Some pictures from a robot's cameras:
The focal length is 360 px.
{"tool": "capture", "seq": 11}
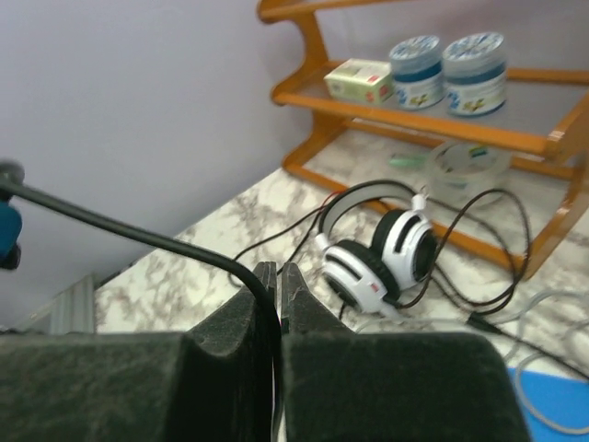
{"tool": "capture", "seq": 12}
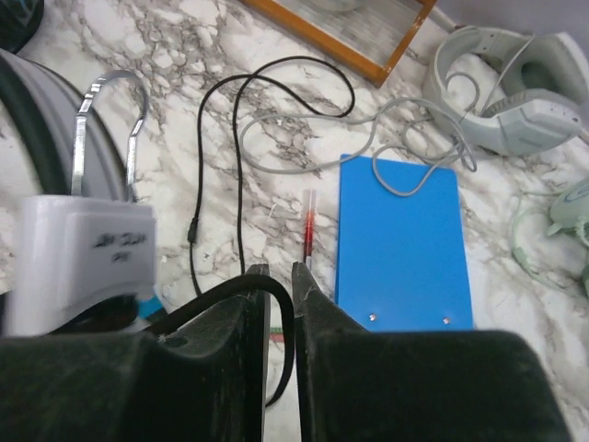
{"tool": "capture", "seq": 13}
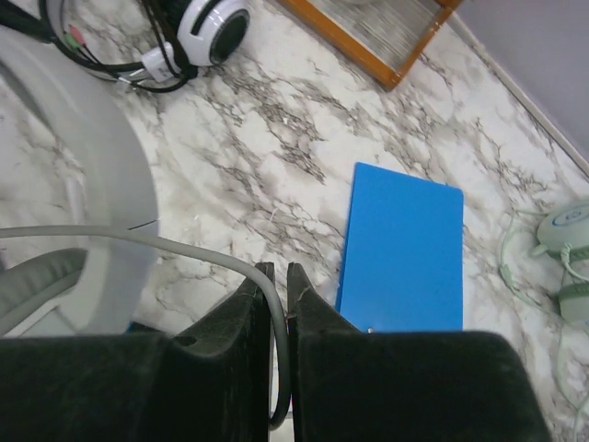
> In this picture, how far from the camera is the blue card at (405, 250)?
About 451mm
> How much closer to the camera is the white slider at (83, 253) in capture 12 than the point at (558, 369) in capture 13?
395mm
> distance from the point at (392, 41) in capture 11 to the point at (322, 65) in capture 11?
About 137mm
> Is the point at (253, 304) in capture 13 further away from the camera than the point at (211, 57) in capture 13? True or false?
False
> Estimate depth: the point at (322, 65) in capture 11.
About 708mm
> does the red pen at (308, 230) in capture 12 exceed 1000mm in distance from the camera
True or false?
False
